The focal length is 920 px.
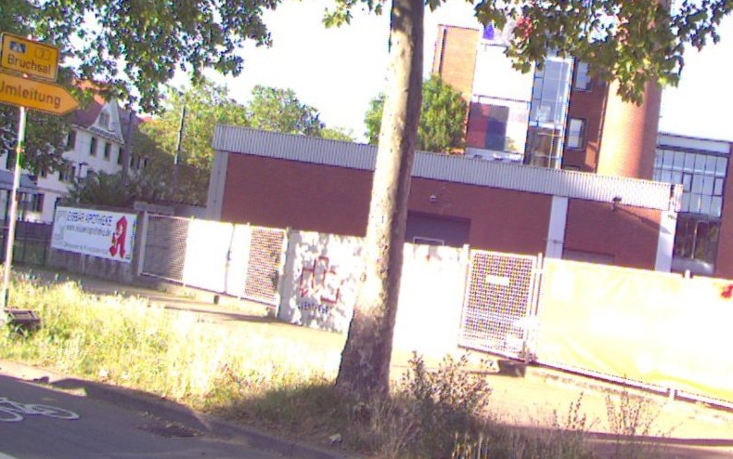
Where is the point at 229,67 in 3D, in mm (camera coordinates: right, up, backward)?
(-2788, 3117, -18843)

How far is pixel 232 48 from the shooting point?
18.8 metres

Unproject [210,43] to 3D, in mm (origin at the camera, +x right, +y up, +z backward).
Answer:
(-3447, 3885, -20531)

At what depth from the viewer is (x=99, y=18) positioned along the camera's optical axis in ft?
65.1

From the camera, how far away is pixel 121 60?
67.2 ft

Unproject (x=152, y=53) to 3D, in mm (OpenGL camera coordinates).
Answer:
(-4512, 3517, -19764)

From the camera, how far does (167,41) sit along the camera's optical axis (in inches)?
788

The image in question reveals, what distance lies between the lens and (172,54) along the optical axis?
20.0 metres

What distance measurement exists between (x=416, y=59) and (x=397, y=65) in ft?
0.55

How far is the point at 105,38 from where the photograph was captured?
67.5 ft

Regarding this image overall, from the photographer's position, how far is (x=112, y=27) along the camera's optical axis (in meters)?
20.6

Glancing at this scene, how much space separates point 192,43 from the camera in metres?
21.1

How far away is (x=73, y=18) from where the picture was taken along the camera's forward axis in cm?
1906
